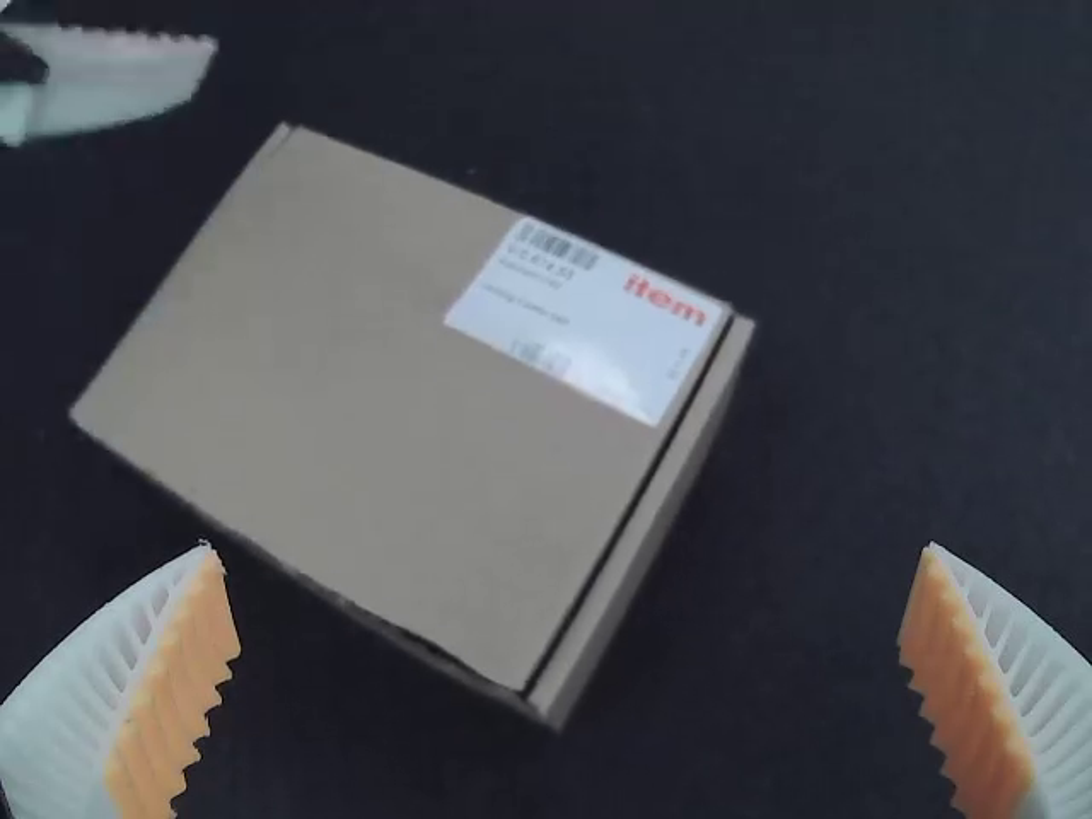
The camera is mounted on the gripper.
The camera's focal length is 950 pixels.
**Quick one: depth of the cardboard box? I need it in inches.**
About 10.1 inches.

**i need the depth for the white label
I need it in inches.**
About 10.5 inches.

